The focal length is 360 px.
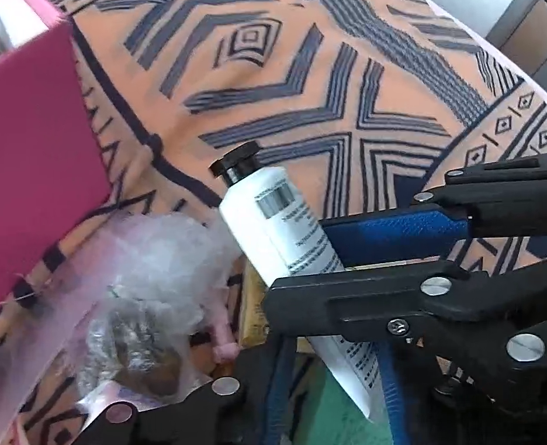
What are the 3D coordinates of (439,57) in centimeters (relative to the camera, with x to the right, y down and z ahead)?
(14.6, -15.3, 27.8)

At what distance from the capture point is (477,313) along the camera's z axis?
2.61 inches

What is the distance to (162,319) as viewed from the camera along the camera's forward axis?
0.12 meters

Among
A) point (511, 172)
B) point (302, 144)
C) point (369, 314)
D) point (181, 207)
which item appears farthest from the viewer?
point (302, 144)

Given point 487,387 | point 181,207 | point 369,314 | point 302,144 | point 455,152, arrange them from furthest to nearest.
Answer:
point 455,152 → point 302,144 → point 181,207 → point 369,314 → point 487,387

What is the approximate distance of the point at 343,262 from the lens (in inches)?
5.02

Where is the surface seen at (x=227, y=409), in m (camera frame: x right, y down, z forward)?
(-0.012, 0.043, 0.076)

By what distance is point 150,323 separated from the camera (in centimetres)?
11.4

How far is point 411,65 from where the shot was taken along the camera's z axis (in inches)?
10.38

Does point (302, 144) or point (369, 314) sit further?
point (302, 144)

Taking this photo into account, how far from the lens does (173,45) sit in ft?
0.73

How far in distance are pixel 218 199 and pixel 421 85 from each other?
18.7cm

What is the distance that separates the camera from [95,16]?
0.23m

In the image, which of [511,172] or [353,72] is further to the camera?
[353,72]

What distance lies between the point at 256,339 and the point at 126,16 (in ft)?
0.82

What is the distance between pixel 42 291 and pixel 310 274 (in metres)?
0.12

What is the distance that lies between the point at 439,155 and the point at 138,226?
196 millimetres

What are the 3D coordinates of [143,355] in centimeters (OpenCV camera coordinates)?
(-4.4, 4.3, 10.8)

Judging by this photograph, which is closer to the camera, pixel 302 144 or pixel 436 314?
pixel 436 314

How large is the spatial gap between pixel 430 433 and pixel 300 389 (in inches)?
3.66

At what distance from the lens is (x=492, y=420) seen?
5.5 centimetres

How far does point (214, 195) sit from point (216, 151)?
0.03m

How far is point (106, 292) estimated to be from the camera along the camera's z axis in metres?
0.12
